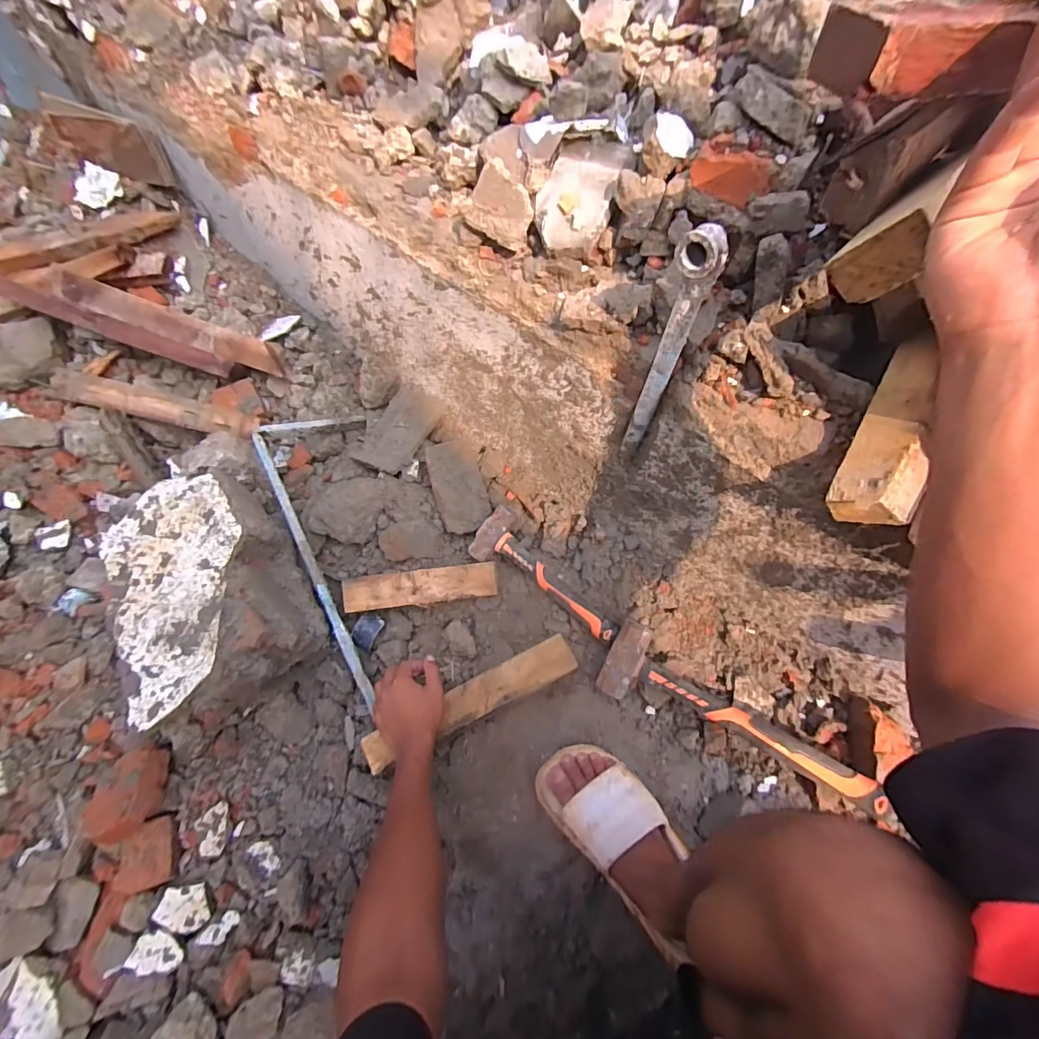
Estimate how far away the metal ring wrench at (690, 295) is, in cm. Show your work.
Edges: (725, 229), (620, 450)
True span across the view ≈ 25.9 cm
Span in the image = √((725 − 620)² + (450 − 229)²) = 245 px
Focal length ≈ 450 px
Distance = focal length × true span ÷ span in the image = 450 × 25.9 ÷ 245 = 47.6 cm
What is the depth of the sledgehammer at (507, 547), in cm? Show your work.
Edges: (485, 519), (608, 642)
True span across the view ≈ 28.7 cm
Span in the image = √((608 − 485)² + (642 − 519)²) = 174 px
Distance = focal length × true span ÷ span in the image = 450 × 28.7 ÷ 174 = 74.2 cm
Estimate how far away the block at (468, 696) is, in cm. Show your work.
Edges: (364, 758), (572, 650)
True span across the view ≈ 34.0 cm
Span in the image = √((572 − 364)² + (758 − 650)²) = 234 px
Distance = focal length × true span ÷ span in the image = 450 × 34.0 ÷ 234 = 65.4 cm
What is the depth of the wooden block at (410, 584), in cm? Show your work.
Edges: (342, 597), (497, 579)
True span across the view ≈ 26.3 cm
Span in the image = √((497 − 342)² + (597 − 579)²) = 156 px
Distance = focal length × true span ÷ span in the image = 450 × 26.3 ÷ 156 = 75.9 cm
